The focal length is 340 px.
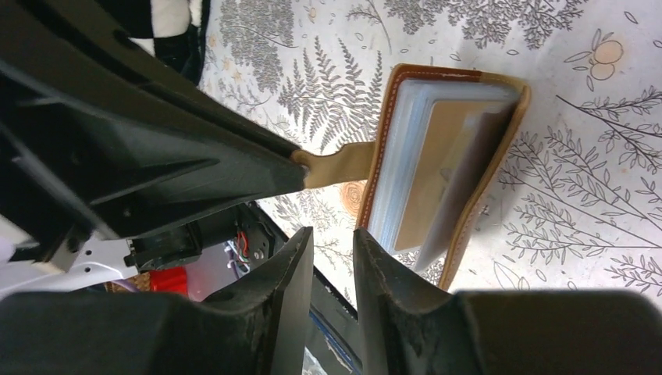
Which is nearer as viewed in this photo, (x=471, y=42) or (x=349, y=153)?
(x=349, y=153)

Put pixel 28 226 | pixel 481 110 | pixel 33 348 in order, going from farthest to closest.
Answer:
pixel 481 110 > pixel 28 226 > pixel 33 348

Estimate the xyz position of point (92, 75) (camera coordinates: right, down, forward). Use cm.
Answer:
(-7.3, -3.5, 10.1)

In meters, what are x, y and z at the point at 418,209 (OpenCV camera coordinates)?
(0.041, 0.009, 0.165)

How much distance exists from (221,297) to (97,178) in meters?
0.09

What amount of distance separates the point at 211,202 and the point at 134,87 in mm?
52

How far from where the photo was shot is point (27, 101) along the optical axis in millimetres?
97

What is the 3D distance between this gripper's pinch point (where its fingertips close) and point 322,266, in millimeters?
224

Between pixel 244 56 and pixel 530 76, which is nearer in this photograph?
pixel 530 76

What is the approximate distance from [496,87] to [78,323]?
183 mm

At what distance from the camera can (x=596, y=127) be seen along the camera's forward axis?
15.7cm

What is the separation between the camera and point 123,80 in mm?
108

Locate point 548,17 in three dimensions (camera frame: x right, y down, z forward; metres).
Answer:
(0.103, -0.083, 0.160)

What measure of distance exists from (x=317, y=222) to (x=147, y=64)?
0.818 feet

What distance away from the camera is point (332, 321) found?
0.38 m

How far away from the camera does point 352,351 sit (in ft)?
1.18

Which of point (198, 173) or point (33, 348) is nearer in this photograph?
point (33, 348)

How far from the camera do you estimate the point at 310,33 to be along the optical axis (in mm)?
289

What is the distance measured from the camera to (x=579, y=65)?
0.15 m

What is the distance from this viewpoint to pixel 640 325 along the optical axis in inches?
1.21

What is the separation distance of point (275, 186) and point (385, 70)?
0.14 metres

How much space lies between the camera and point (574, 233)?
174mm

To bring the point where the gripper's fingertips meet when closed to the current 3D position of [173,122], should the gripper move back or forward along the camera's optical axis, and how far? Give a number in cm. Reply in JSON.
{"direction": "back", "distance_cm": 3.5}

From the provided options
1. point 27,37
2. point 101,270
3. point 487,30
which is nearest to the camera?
point 27,37

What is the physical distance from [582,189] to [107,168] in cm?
21.4

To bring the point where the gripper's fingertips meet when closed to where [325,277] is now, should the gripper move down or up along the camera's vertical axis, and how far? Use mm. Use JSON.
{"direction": "down", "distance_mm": 75}

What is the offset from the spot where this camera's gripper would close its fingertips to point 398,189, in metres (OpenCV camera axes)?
(0.030, -0.019, 0.004)
